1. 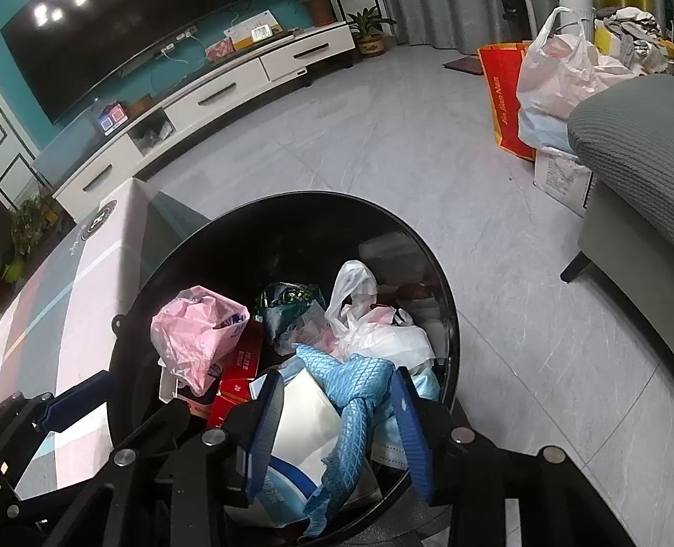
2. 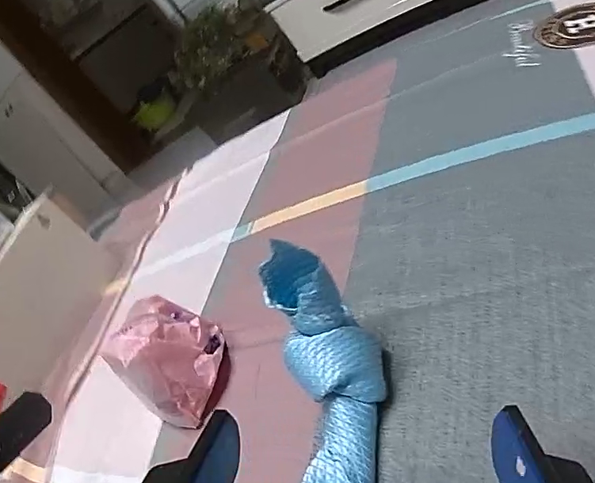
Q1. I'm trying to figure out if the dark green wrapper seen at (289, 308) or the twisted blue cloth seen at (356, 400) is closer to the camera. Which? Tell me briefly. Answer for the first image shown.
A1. Should be the twisted blue cloth.

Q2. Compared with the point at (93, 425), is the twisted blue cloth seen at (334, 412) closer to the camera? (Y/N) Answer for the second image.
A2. Y.

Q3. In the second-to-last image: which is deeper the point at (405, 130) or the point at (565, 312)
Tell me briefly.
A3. Probably the point at (405, 130).

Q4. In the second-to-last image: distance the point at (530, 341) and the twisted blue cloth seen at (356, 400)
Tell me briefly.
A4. Estimated: 511 millimeters.

